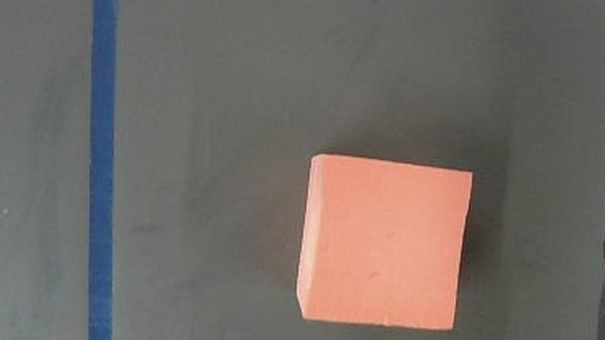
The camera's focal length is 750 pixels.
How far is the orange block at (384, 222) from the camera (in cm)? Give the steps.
Actual size ~ 6.1 cm
Opposite edges: (373, 323), (392, 162)
Size in pixels = sqrt((392 - 373)**2 + (323 - 162)**2) = 162 px
Distance from the camera = focal length * actual size / size in pixels = 750 * 6.1 / 162 = 28.2 cm
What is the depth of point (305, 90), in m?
0.33
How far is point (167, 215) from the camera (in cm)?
32.8
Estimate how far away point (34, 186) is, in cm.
32.0
